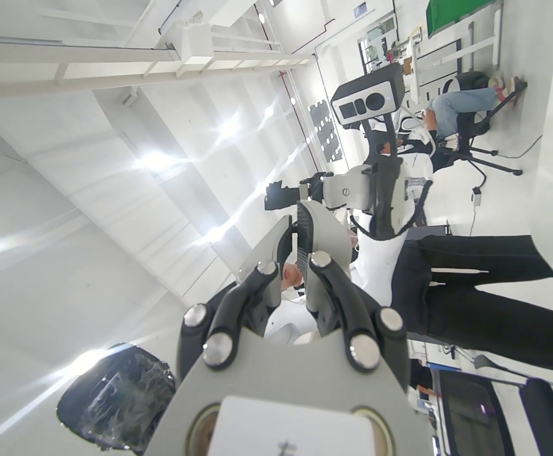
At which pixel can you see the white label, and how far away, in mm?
[293, 425], 45 mm

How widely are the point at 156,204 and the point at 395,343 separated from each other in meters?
6.213

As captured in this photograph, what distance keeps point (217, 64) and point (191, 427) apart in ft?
23.407

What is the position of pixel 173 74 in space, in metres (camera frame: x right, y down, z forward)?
(-3.154, -3.638, 5.067)

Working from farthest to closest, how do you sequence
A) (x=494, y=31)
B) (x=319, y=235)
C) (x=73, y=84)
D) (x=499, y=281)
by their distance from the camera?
(x=73, y=84) → (x=494, y=31) → (x=499, y=281) → (x=319, y=235)

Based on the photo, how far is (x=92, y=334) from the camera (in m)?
4.298

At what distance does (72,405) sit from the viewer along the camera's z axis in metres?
0.389

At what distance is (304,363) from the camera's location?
5.6cm

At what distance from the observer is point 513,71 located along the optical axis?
1.496 metres

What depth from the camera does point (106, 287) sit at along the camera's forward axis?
4502 millimetres

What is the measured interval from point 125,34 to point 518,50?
6590 millimetres

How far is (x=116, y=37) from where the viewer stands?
13.354 feet

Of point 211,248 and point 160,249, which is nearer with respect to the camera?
point 160,249

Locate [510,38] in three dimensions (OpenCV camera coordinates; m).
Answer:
(1.673, -1.345, 1.457)

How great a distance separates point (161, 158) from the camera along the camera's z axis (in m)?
5.248

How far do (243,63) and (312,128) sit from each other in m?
3.273

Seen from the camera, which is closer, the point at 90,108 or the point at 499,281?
the point at 499,281

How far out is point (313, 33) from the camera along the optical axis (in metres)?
6.079
